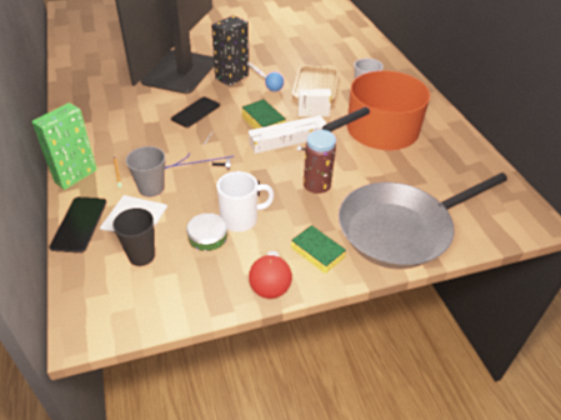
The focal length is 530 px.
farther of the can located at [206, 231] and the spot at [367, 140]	spot at [367, 140]
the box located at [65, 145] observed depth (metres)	1.2
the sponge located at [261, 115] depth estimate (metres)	1.4
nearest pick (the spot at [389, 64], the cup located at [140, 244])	cup located at [140, 244]
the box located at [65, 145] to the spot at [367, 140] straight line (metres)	0.7
